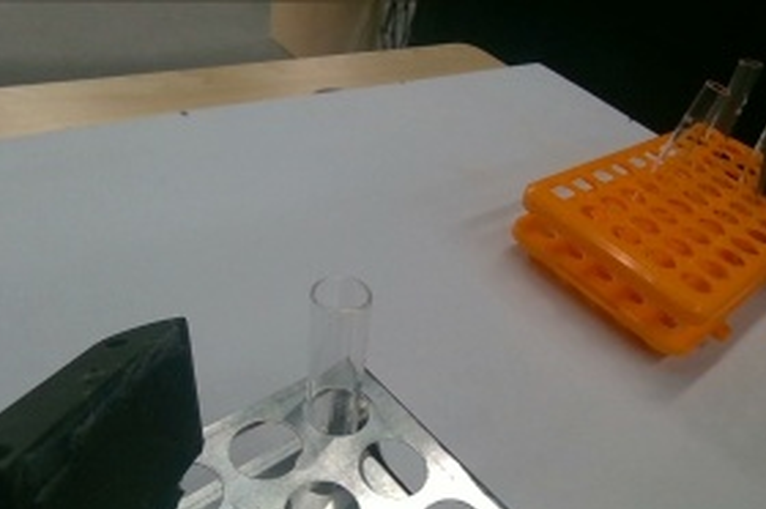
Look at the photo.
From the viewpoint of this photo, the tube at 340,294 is 6 inches away.
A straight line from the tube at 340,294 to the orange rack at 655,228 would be 10 inches long.
